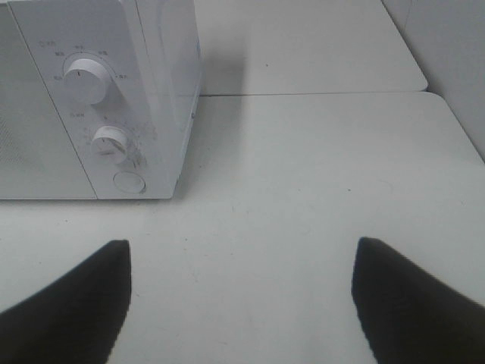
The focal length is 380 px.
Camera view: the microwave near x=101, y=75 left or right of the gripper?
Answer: left
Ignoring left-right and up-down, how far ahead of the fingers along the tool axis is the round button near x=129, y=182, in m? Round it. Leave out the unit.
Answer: 0.30
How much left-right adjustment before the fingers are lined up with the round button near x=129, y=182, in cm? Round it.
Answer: left by 12
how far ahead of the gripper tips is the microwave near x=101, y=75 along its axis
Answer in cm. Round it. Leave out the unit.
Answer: 24
